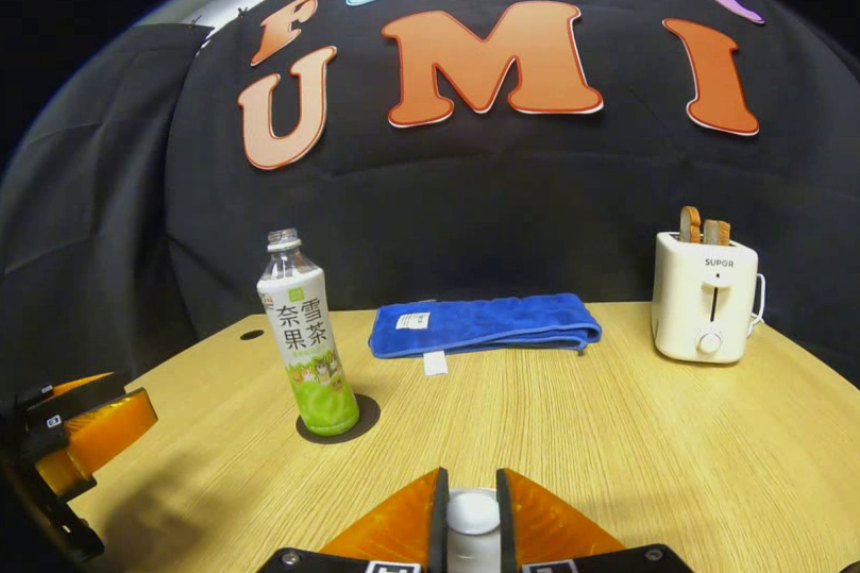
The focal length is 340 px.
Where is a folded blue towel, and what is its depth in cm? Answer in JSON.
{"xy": [485, 324], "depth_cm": 52.2}
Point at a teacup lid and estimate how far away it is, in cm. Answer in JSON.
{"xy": [473, 516], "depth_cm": 11.7}
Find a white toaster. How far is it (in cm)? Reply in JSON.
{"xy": [706, 297], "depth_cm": 33.2}
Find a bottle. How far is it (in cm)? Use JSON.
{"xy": [308, 342], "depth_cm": 27.5}
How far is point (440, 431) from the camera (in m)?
0.307
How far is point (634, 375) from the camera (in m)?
0.369
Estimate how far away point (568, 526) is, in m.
0.094
